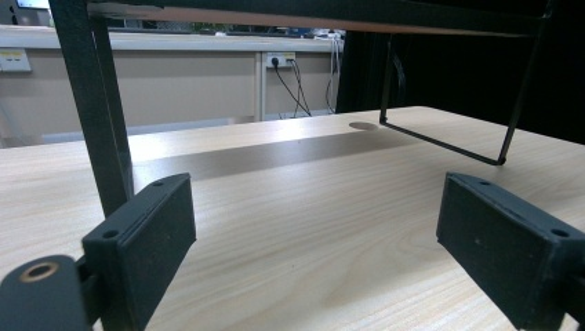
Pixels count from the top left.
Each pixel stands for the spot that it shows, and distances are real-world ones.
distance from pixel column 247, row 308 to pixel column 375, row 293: 7 centimeters
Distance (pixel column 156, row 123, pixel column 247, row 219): 127 centimeters
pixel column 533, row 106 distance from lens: 90 centimeters
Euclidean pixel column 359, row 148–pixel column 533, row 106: 84 centimeters
